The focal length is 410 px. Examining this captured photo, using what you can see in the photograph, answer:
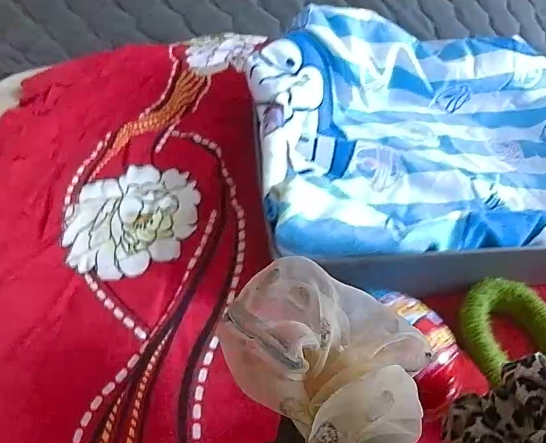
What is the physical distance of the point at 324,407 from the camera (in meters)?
0.080

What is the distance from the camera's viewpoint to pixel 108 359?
0.174m

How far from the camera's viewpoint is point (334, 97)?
330 mm

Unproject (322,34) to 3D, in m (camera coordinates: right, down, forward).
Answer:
(0.034, -0.150, 0.303)

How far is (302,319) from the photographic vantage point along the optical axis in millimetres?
104

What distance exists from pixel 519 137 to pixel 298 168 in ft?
0.722

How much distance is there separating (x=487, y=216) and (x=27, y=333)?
244 mm

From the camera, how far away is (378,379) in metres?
0.084

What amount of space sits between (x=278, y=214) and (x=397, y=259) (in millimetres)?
59

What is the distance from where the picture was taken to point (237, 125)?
0.314 metres

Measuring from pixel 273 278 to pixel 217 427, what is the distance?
83mm

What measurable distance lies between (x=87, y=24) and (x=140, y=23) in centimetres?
7.5

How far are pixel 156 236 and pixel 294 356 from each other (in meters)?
0.154

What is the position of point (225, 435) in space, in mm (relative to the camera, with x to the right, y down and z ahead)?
(-23, 89, 157)

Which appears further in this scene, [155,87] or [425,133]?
[155,87]

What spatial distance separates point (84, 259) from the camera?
0.215 metres

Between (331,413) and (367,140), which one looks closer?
(331,413)

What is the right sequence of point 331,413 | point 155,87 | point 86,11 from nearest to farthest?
point 331,413, point 155,87, point 86,11

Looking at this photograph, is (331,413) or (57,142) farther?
(57,142)

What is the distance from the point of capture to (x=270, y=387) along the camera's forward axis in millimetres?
97

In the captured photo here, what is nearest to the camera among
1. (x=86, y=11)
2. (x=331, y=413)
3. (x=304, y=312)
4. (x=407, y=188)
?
(x=331, y=413)

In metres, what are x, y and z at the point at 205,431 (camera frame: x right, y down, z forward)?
(-0.031, 0.087, 0.158)

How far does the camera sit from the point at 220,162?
0.921 feet
